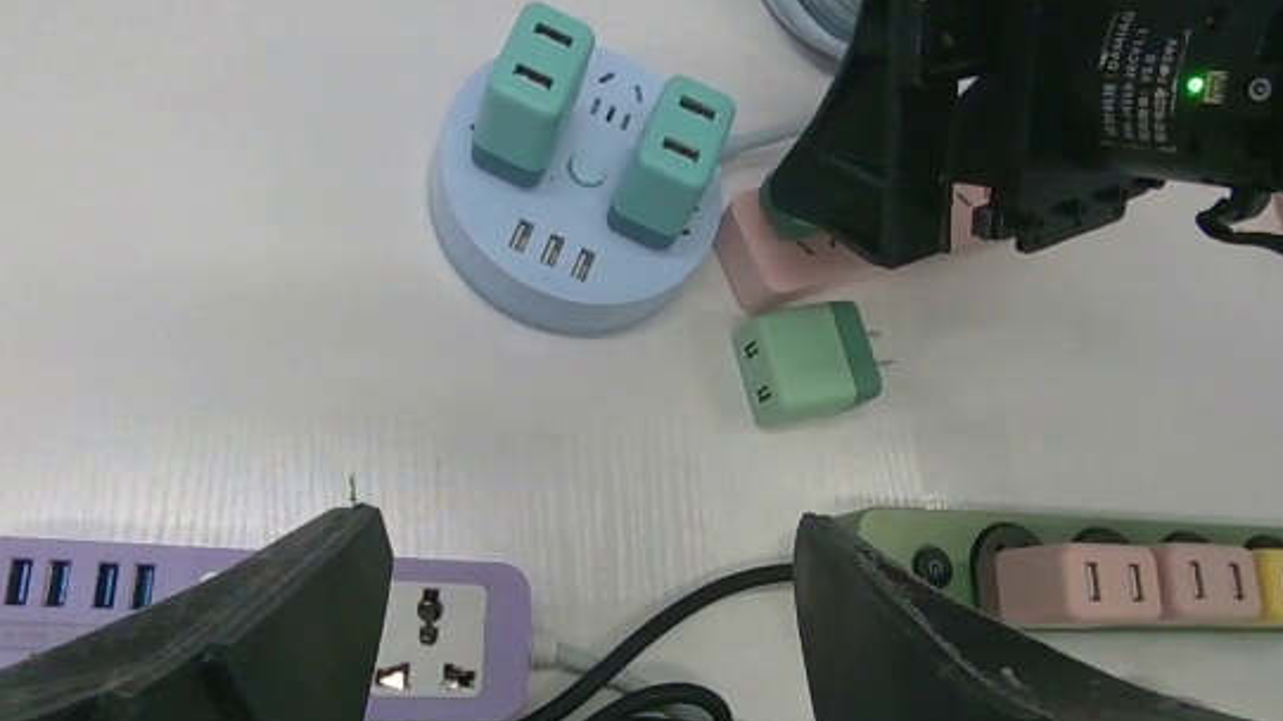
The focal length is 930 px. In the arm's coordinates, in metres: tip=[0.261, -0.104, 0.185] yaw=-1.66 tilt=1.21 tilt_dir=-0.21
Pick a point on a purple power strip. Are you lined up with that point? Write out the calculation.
Purple power strip: pixel (67, 591)
Where the gripper would land if lowered vertically: (461, 610)
Gap right in the image ≈ -0.109 m
Gap up in the image ≈ 0.000 m
Image right, in the arm's axes = (cos(yaw), sin(yaw)) = (cos(-1.66), sin(-1.66)) = (-0.089, -0.996)
Image up, in the arm's axes = (-sin(yaw), cos(yaw)) = (0.996, -0.089)
Move = gap right * image right + gap up * image up = -0.109 * (-0.089, -0.996) + 0.000 * (0.996, -0.089) = (0.010, 0.109) m
Target = tip + move = (0.261, -0.104) + (0.010, 0.109) = (0.271, 0.005) m
Distance to move = sqrt(0.010^2 + 0.109^2) = 0.109 m
Lined up (within 0.02 m)? 0.109 >= 0.02, so no
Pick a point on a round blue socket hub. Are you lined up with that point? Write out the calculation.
Round blue socket hub: pixel (541, 254)
Where the gripper would land if lowered vertically: (461, 610)
Gap right in the image ≈ 0.020 m
Gap up in the image ≈ 0.123 m
Image right, in the arm's axes = (cos(yaw), sin(yaw)) = (cos(-1.66), sin(-1.66)) = (-0.089, -0.996)
Image up, in the arm's axes = (-sin(yaw), cos(yaw)) = (0.996, -0.089)
Move = gap right * image right + gap up * image up = 0.020 * (-0.089, -0.996) + 0.123 * (0.996, -0.089) = (0.121, -0.031) m
Target = tip + move = (0.261, -0.104) + (0.121, -0.031) = (0.382, -0.135) m
Distance to move = sqrt(0.121^2 + (-0.031)^2) = 0.125 m
Lined up (within 0.02 m)? 0.125 >= 0.02, so no
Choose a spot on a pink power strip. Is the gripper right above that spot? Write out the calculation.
Pink power strip: pixel (767, 271)
Where the gripper would land if lowered vertically: (461, 610)
Gap right in the image ≈ 0.109 m
Gap up in the image ≈ 0.132 m
Image right, in the arm's axes = (cos(yaw), sin(yaw)) = (cos(-1.66), sin(-1.66)) = (-0.089, -0.996)
Image up, in the arm's axes = (-sin(yaw), cos(yaw)) = (0.996, -0.089)
Move = gap right * image right + gap up * image up = 0.109 * (-0.089, -0.996) + 0.132 * (0.996, -0.089) = (0.122, -0.120) m
Target = tip + move = (0.261, -0.104) + (0.122, -0.120) = (0.383, -0.224) m
Distance to move = sqrt(0.122^2 + (-0.120)^2) = 0.171 m
Lined up (within 0.02 m)? 0.171 >= 0.02, so no
